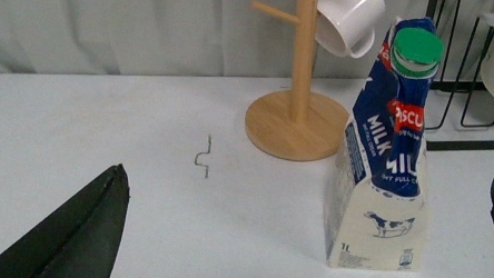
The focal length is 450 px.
In the real world, how wide is the green cap?
Answer: ~0.029 metres
Need depth of the cup at (352, 6) from the camera.
Answer: ~0.455 metres
Give the depth of the green cap relative to the camera.
Answer: ~0.264 metres
